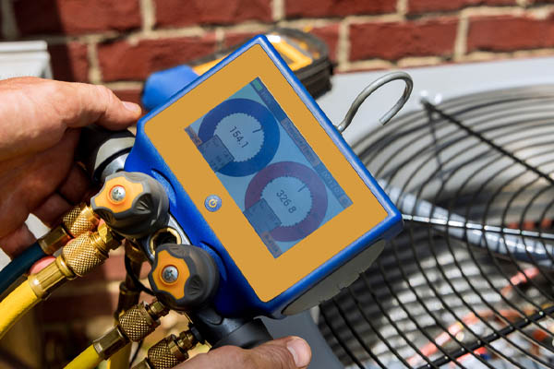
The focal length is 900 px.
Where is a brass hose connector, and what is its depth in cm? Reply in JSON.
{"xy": [74, 260], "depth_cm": 51.7}
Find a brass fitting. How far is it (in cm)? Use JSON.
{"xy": [131, 327], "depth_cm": 51.2}
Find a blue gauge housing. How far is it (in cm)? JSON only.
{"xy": [263, 185], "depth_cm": 50.6}
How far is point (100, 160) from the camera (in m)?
0.55
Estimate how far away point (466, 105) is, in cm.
73.9
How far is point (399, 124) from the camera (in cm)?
70.7
